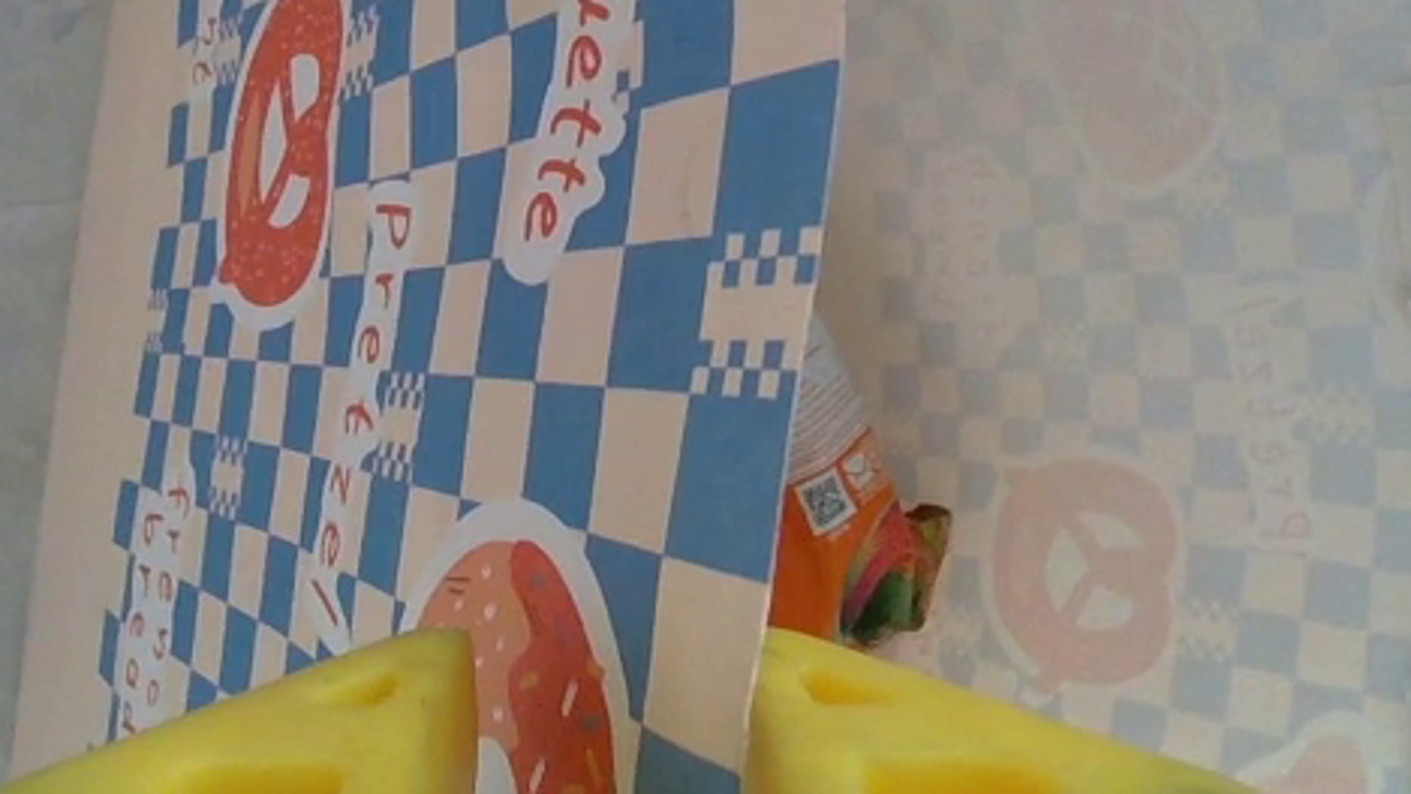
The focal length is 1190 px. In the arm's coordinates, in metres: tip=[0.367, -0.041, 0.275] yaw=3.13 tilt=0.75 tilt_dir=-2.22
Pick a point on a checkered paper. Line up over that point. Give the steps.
Checkered paper: pixel (612, 392)
Spot straight below the gripper: (600, 691)
Gap right in the image ≈ 0.002 m
Gap up in the image ≈ 0.024 m
Image right, in the arm's axes = (cos(yaw), sin(yaw)) = (cos(3.13), sin(3.13)) = (-1.000, 0.012)
Image up, in the arm's axes = (-sin(yaw), cos(yaw)) = (-0.012, -1.000)
Move = gap right × image right + gap up × image up = 0.002 × (-1.000, 0.012) + 0.024 × (-0.012, -1.000) = (-0.002, -0.024) m
New position = tip + move = (0.367, -0.041) + (-0.002, -0.024) = (0.365, -0.065) m
Distance to move = √((-0.002)² + (-0.024)²) = 0.024 m
Lined up before the move (within 0.02 m)? 0.024 ≥ 0.02, so no
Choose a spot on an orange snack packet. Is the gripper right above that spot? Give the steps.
Orange snack packet: pixel (858, 557)
Spot straight below the gripper: (600, 691)
Gap right in the image ≈ 0.140 m
Gap up in the image ≈ -0.013 m (measured parallel to the ground, though from here the point appears above the landing spot)
Image right, in the arm's axes = (cos(yaw), sin(yaw)) = (cos(3.13), sin(3.13)) = (-1.000, 0.012)
Image up, in the arm's axes = (-sin(yaw), cos(yaw)) = (-0.012, -1.000)
Move = gap right × image right + gap up × image up = 0.140 × (-1.000, 0.012) + (-0.013) × (-0.012, -1.000) = (-0.140, 0.015) m
New position = tip + move = (0.367, -0.041) + (-0.140, 0.015) = (0.227, -0.026) m
Distance to move = √((-0.140)² + 0.015²) = 0.141 m
Lined up (within 0.02 m)? 0.141 ≥ 0.02, so no
